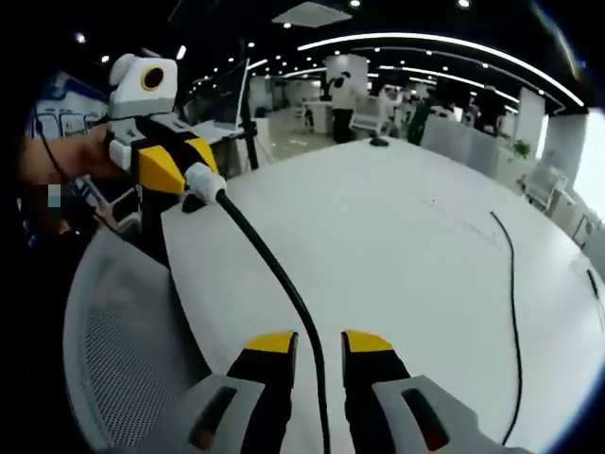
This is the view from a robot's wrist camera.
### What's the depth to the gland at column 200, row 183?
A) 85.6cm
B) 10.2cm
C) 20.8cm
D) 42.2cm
B

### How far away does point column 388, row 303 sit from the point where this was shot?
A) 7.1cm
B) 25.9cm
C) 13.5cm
B

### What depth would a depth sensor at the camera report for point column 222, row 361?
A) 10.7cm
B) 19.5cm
B

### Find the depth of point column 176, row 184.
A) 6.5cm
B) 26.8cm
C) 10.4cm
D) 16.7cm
C

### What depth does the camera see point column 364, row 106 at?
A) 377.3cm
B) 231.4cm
B

